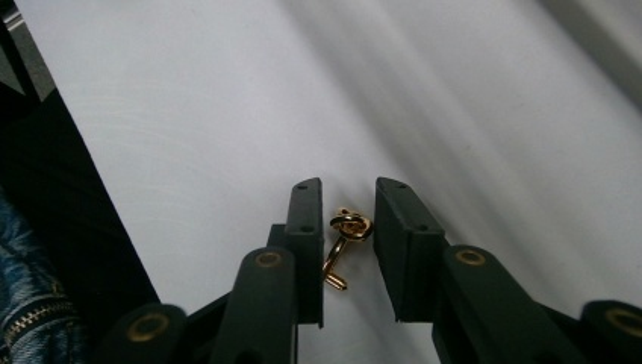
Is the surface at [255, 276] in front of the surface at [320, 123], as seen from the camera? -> Yes.
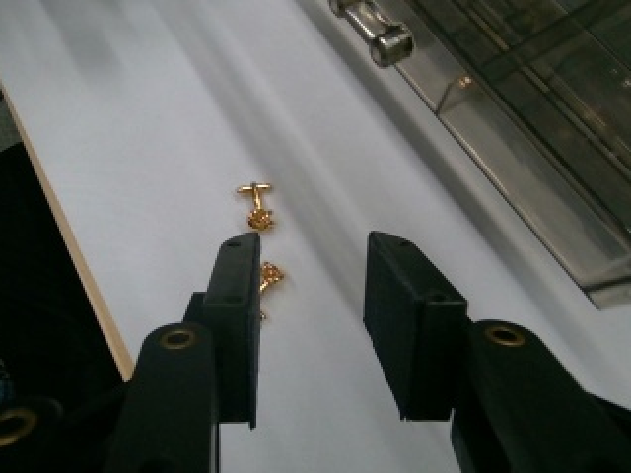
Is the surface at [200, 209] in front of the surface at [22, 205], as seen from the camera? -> Yes.
